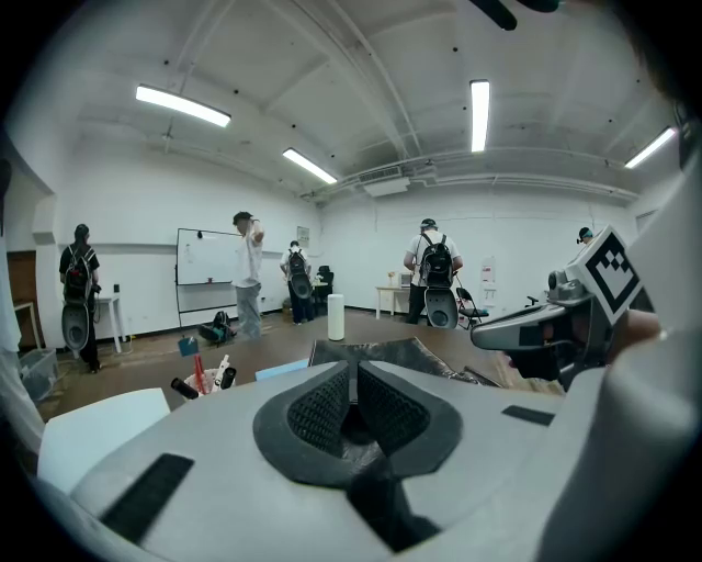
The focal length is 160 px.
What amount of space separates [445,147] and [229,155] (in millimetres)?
4104

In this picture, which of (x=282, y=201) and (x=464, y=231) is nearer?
(x=464, y=231)

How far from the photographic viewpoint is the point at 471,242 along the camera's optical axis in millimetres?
2812

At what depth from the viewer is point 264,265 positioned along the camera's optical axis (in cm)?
343.1

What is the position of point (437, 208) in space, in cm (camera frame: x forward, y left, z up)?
(313.5, -182.2, 152.5)

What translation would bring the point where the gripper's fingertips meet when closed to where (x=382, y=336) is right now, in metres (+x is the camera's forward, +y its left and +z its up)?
(0.577, -0.125, -0.193)

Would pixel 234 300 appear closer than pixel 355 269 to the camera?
Yes

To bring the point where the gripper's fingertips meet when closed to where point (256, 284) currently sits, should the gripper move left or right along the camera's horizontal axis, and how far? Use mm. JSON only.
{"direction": "left", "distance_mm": 1083}

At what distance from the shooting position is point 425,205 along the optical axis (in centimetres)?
326.8

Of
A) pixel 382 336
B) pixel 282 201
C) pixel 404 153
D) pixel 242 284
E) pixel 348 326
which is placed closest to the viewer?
pixel 382 336

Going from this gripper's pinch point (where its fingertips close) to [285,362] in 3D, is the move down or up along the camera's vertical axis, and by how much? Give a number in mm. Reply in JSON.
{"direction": "down", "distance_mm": 201}

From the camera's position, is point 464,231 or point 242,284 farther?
point 464,231

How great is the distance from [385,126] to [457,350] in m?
3.041

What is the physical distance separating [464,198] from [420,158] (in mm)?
1338

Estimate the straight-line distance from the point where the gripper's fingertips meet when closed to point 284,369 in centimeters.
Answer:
39.6

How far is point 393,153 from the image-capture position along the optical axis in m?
2.828

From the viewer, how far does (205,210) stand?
2.245 meters

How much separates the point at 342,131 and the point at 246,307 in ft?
10.263

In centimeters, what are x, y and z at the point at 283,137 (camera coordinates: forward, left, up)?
(226.2, 119.5, 249.9)

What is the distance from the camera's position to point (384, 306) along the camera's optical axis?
12.630 ft

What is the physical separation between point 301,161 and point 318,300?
3175 mm

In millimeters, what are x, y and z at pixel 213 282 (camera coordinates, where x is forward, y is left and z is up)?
(2369, 2380, -55)

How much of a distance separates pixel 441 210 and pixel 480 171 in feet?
3.826

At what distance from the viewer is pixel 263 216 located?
10.803 ft

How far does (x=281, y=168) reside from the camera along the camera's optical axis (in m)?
3.065

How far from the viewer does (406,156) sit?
8.847 ft

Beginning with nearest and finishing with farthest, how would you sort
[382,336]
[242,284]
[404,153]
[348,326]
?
1. [382,336]
2. [348,326]
3. [242,284]
4. [404,153]
